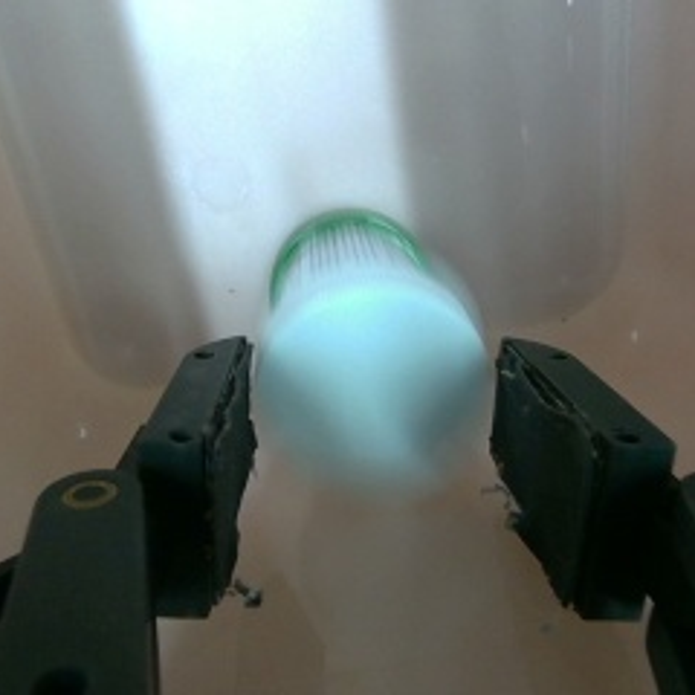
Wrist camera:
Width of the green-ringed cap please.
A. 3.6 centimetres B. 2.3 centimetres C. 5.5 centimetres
A
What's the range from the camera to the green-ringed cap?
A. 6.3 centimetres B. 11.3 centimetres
B
